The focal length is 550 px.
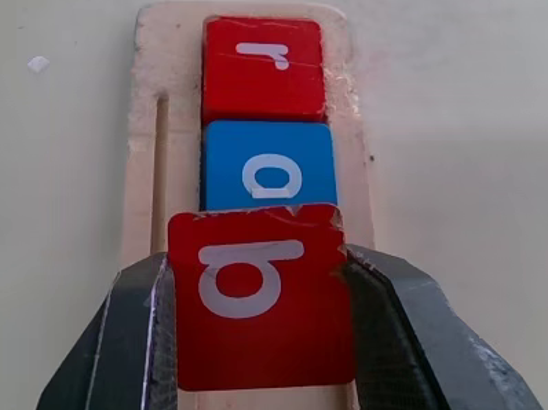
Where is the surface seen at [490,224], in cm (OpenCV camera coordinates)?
(5.2, 0.5, 13.8)

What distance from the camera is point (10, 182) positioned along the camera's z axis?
0.420 ft

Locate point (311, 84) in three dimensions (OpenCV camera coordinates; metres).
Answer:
(0.009, -0.030, 0.139)

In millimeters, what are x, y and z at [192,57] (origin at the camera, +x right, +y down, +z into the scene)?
(-22, -39, 145)

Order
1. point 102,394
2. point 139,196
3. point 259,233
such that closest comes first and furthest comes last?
point 102,394, point 259,233, point 139,196

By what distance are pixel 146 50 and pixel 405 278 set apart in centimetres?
9.8

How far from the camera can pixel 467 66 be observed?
156mm

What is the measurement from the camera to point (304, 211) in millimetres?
96

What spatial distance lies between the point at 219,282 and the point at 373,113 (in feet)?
0.25

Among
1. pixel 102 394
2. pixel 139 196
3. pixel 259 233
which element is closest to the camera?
pixel 102 394

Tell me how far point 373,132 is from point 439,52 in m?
0.03

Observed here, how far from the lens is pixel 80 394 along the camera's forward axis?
0.06 meters

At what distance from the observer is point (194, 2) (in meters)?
0.15

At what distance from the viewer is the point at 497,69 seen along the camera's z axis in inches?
6.18

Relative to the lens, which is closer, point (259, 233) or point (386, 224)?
point (259, 233)

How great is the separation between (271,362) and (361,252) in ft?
0.08

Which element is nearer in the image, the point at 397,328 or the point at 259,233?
the point at 397,328

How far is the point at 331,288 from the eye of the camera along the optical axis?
92 millimetres

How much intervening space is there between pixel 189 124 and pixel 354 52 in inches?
2.06

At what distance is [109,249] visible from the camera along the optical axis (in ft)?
0.41

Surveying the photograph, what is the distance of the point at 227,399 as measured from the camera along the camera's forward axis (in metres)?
0.11

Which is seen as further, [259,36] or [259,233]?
[259,36]
